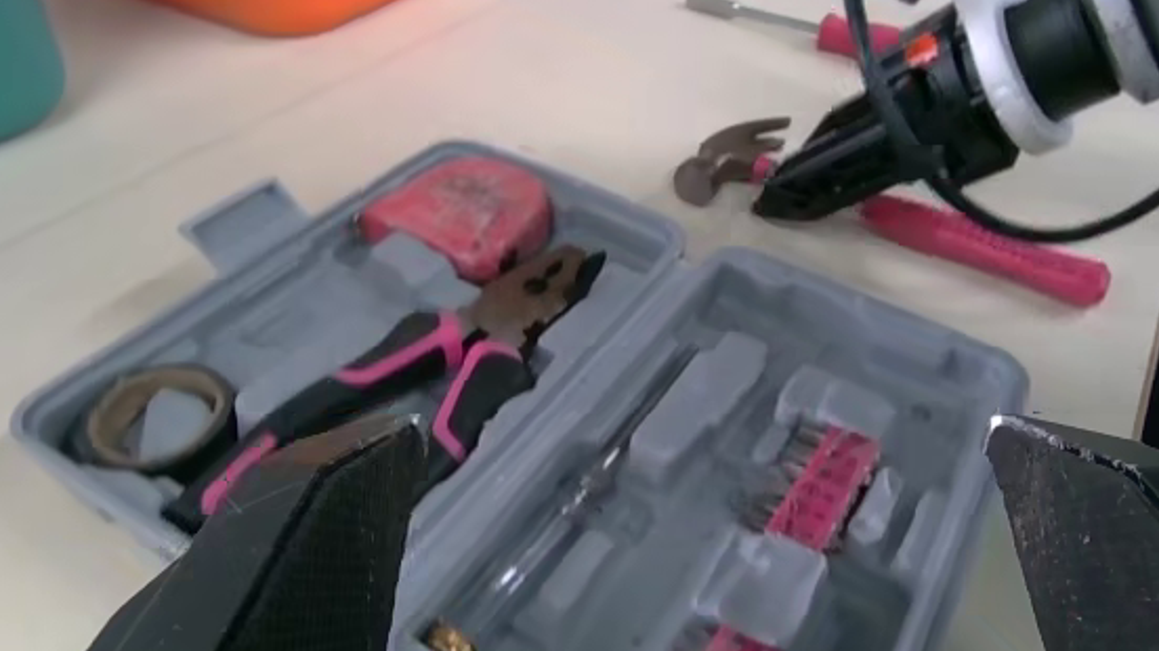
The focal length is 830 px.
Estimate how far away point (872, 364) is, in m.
0.287
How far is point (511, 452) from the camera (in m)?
0.237
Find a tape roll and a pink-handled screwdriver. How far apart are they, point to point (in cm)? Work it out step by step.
Tape roll: at (99, 442), depth ≈ 23.4 cm
Pink-handled screwdriver: at (832, 45), depth ≈ 48.5 cm
Offset across the image ≈ 34.5 cm
Depth offset = 48.5 − 23.4 = 25.1 cm
Distance = √(offset across the image² + depth offset²) = √(34.5² + 25.1²) = 42.7 cm
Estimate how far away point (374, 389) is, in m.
0.254
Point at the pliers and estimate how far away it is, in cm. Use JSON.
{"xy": [483, 339], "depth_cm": 27.1}
